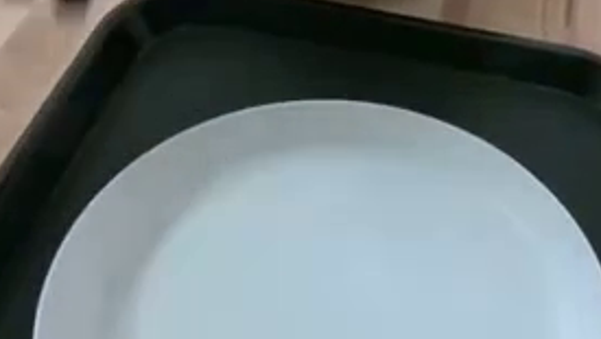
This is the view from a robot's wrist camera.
1. between the spot at pixel <567, 9> and the spot at pixel <3, 307> which is further from camera
The spot at pixel <567, 9> is the farther one.
2. Looking at this photo, what's the depth of the spot at pixel <403, 278>?
I'd say 35.1 centimetres.
3. Distance from camera: which is greater, the spot at pixel <390, 215> or the spot at pixel <374, 31>?
Probably the spot at pixel <374, 31>.
4. Along the viewing direction, how far away is the spot at pixel <361, 103>?
Around 41.4 centimetres.
5. What's the distance from my viewpoint to the spot at pixel <484, 36>?
Maybe 45.9 centimetres.
6. What's the distance between the spot at pixel <567, 9> and the spot at pixel <390, 215>?
Straight line: 24.7 centimetres.
